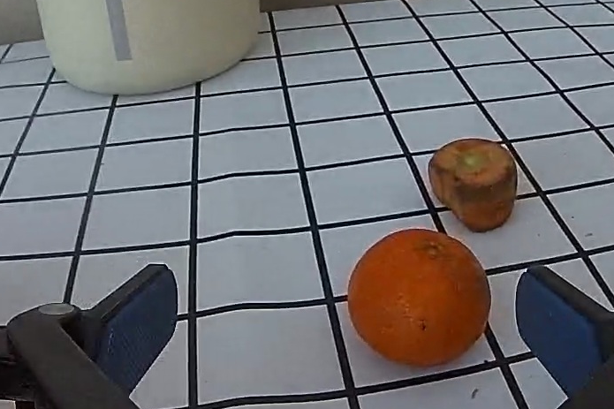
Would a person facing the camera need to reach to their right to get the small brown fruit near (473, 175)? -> no
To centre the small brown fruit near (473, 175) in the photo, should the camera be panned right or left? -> right
